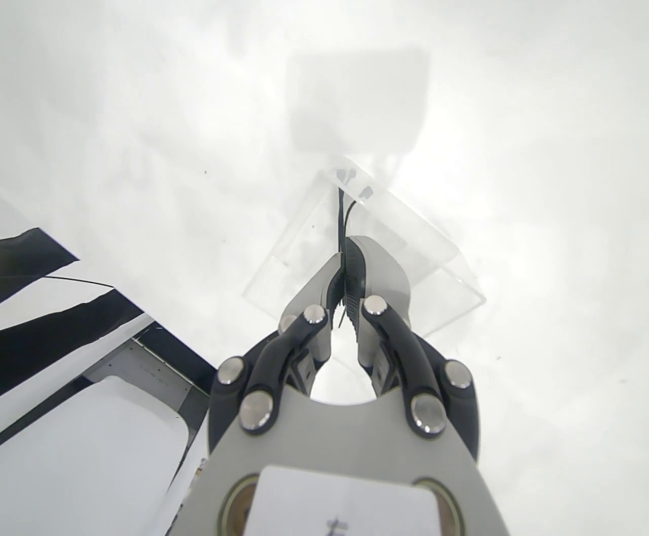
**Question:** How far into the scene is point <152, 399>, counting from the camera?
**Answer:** Looks like 11.3in.

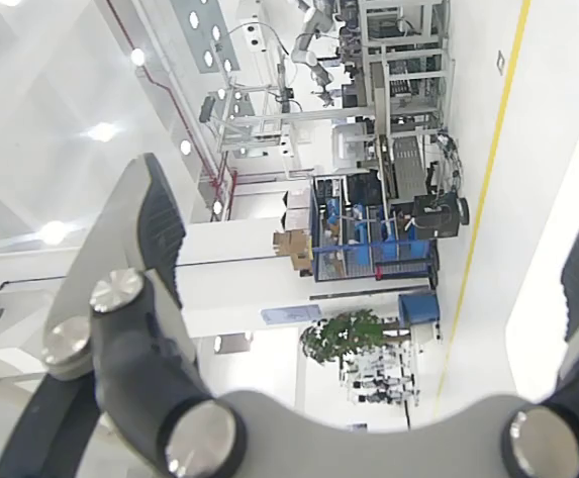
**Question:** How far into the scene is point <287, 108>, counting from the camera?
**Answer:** Looks like 197.8in.

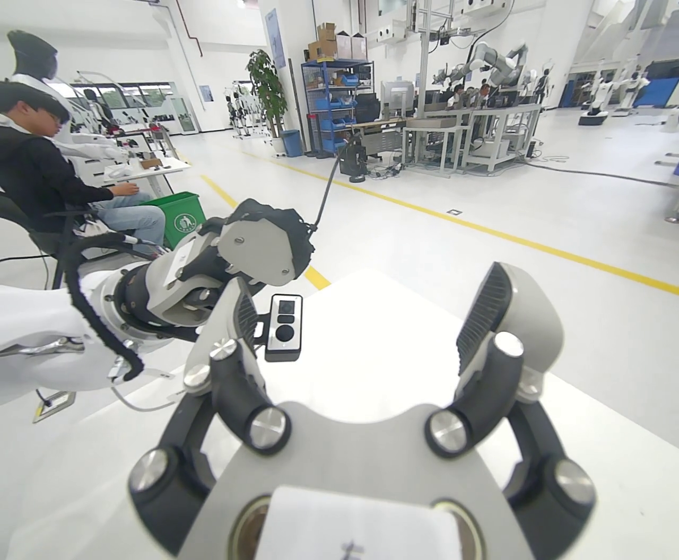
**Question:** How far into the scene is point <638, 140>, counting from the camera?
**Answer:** Looks like 162.7in.

